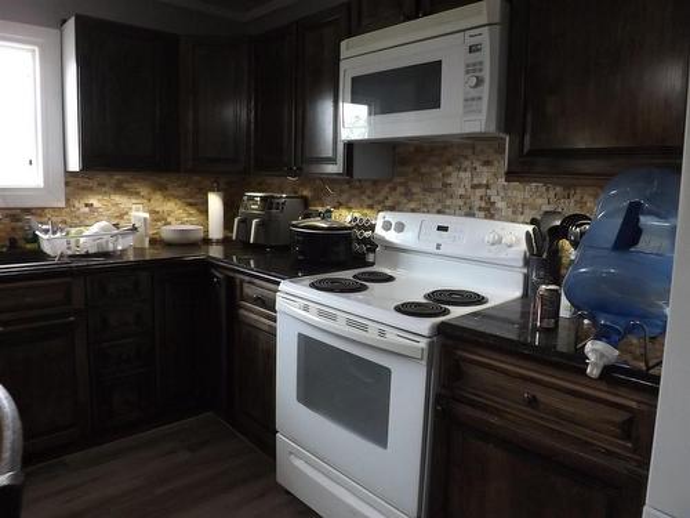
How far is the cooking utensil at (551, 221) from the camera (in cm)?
196.3
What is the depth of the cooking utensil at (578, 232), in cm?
171.1
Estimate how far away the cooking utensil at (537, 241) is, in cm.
190.3
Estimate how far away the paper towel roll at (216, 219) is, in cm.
326.0
